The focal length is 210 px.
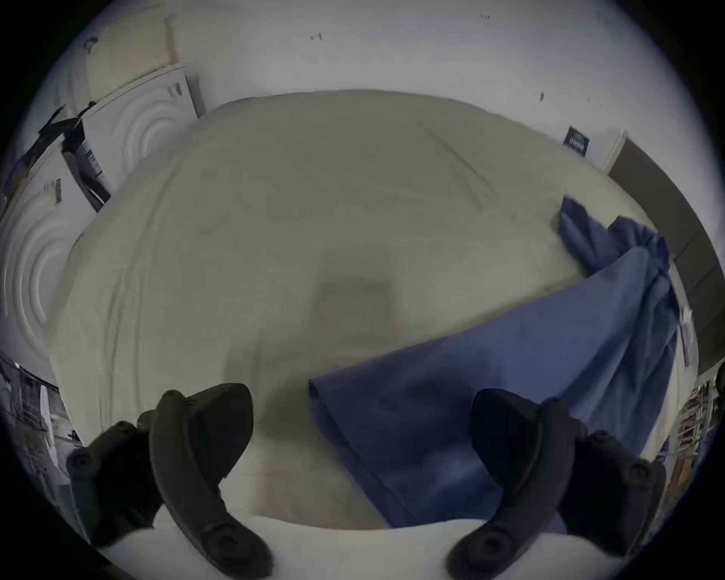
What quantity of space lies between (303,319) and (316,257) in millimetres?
43

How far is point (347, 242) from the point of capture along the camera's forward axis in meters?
0.14

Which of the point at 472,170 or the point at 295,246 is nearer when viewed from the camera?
the point at 295,246

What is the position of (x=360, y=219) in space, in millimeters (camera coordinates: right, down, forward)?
(-2, -53, 154)

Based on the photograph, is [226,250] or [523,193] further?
[523,193]

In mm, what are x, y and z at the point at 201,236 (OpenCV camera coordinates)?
(-142, -48, 150)

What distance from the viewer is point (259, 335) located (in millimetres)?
110

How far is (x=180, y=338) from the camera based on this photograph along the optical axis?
0.348 ft

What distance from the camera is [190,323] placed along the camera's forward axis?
11.2 centimetres

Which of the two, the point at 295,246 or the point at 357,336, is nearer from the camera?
the point at 357,336

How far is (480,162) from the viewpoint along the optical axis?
0.22 m

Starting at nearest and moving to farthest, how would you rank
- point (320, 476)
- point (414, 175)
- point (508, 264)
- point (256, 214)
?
point (320, 476)
point (508, 264)
point (256, 214)
point (414, 175)

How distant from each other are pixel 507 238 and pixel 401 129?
246mm

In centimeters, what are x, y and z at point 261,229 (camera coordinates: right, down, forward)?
(-7.9, -4.8, 15.1)

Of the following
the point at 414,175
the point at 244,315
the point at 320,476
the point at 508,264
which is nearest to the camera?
the point at 320,476

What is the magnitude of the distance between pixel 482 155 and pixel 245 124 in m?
0.47

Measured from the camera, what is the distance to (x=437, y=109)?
0.41 m

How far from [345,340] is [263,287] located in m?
0.06

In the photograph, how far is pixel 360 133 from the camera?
0.25 metres

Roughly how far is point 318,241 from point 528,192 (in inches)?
10.20

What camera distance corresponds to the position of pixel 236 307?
4.65 inches

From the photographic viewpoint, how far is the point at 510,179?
0.21 m

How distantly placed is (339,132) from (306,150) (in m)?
0.07
